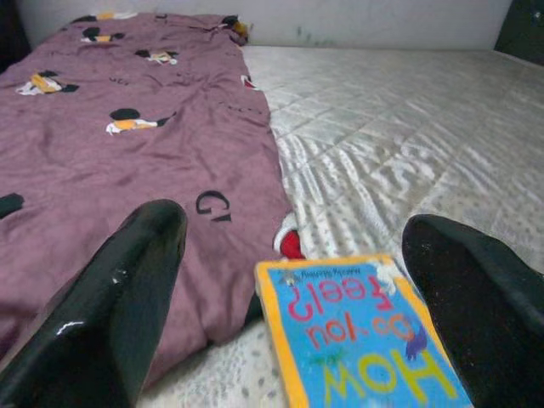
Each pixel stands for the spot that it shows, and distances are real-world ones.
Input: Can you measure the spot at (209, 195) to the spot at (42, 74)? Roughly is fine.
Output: 26 inches
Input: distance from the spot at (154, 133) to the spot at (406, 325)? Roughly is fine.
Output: 19 inches
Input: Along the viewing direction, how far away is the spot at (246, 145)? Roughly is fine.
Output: 22 inches
